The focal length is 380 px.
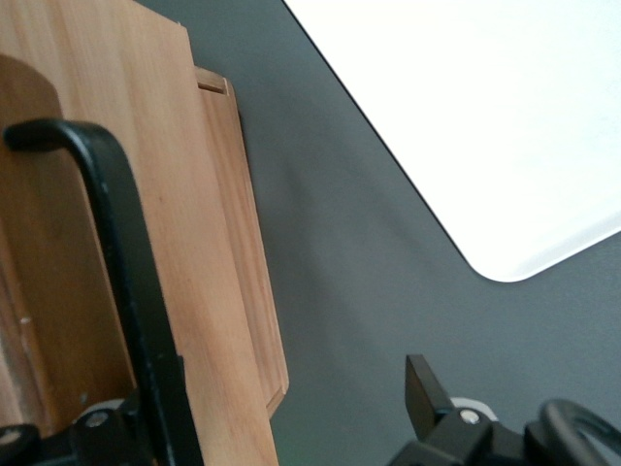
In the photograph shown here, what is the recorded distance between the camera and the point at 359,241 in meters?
0.367

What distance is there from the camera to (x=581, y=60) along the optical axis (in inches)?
11.02

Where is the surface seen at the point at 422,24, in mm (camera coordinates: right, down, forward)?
(89, -173, 308)

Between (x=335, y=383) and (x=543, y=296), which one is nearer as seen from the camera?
(x=543, y=296)

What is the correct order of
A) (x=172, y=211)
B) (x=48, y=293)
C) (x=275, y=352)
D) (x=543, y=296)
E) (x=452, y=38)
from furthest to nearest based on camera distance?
(x=275, y=352) → (x=543, y=296) → (x=452, y=38) → (x=172, y=211) → (x=48, y=293)

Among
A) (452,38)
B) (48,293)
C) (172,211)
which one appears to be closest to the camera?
(48,293)

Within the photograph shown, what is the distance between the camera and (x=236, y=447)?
18.6cm

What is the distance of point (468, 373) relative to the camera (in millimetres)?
359

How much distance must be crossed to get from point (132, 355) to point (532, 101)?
12.79 inches

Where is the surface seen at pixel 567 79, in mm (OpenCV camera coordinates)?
(194, -119, 285)

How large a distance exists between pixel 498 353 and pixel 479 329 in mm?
28

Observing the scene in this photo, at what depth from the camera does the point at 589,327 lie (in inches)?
12.47

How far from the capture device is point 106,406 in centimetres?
11.2

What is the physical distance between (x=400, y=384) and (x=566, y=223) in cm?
21.8

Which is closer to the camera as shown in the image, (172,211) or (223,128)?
(172,211)

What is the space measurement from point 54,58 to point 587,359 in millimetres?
418

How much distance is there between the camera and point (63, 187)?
132 mm

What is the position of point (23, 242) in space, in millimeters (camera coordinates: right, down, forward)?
(-95, 3, 121)

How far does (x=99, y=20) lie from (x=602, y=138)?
0.337m

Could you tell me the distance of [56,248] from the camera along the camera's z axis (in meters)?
0.129

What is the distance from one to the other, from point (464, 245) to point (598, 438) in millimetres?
248

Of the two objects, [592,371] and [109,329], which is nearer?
[109,329]

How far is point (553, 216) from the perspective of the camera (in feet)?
1.004
